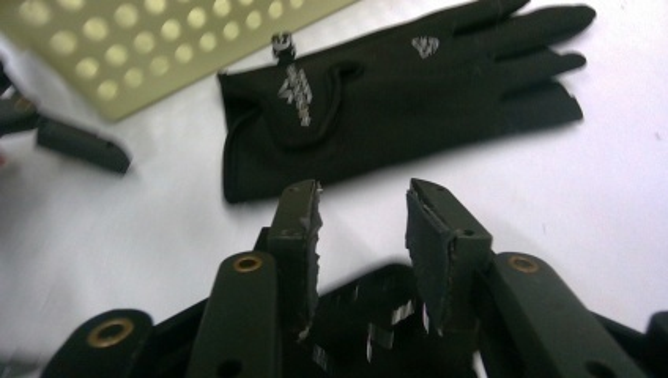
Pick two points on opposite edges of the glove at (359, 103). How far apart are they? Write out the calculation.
Actual size ≈ 18.4 cm
Edge pixels: (227, 137), (556, 53)
Size in the image = √((556 - 227)² + (137 - 53)²) = 340 px
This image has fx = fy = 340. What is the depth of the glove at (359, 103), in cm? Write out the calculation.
Distance from the camera = focal length · actual size / size in the image = 340 · 18.4 / 340 = 18.4 cm
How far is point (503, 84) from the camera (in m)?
0.18
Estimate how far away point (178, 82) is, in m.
0.20
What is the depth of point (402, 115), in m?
0.17
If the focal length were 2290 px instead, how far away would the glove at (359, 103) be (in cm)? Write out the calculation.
Distance from the camera = focal length · actual size / size in the image = 2290 · 18.4 / 340 = 123.9 cm
